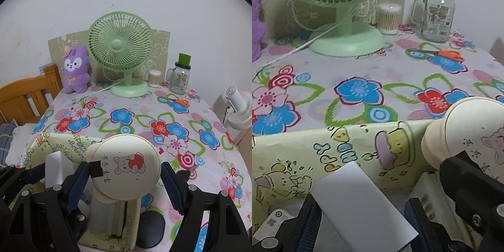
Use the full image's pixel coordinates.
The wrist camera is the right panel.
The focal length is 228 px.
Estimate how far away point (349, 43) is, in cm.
43.3
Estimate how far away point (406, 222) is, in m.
0.088
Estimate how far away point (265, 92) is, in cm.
35.0
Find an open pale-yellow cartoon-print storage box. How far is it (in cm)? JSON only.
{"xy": [300, 158], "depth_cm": 16.1}
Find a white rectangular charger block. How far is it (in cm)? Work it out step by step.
Location: (364, 219)
Endpoints: (337, 232), (385, 196)
Size in the image = √((385 - 337)² + (232 - 196)²) = 60 px
Real size ≈ 2.5 cm
Distance = focal length × real size / size in the image = 228 × 2.5 / 60 = 9.5 cm
